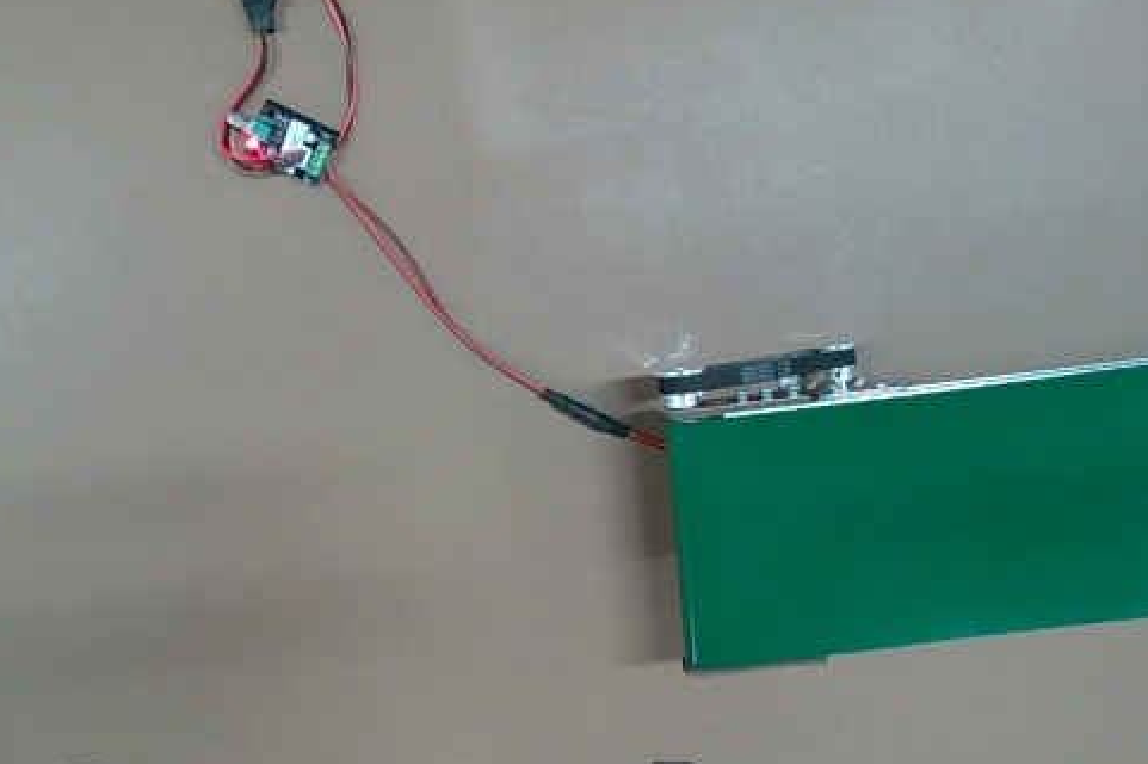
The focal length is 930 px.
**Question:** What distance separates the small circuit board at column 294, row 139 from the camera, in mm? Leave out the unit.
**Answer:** 554

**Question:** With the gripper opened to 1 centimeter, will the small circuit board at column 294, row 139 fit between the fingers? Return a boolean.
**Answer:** False

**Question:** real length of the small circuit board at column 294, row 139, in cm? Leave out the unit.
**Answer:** 5.1

